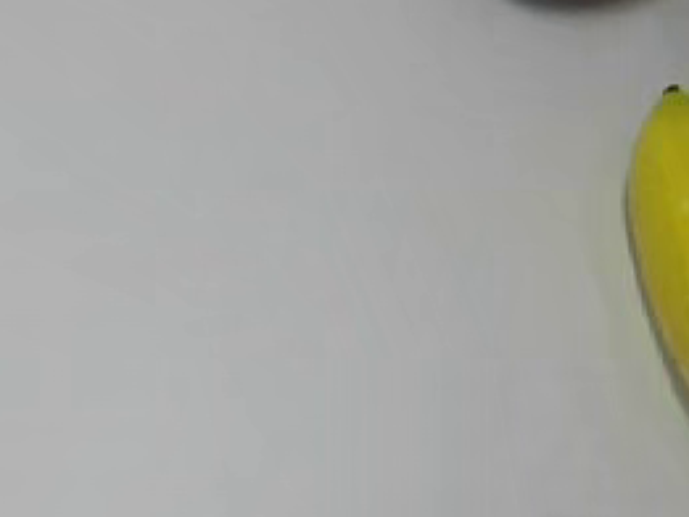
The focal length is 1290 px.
Of point (130, 270) and point (663, 35), the lower depth value goes to point (130, 270).
Of point (539, 46) and point (574, 362), the lower depth value goes to point (574, 362).
Point (574, 362) and point (143, 75) are 7.0 in apart.
The estimated depth of point (241, 30) from the camera is 18.8 in.
Point (143, 75) has a depth from the camera of 18.1 in.
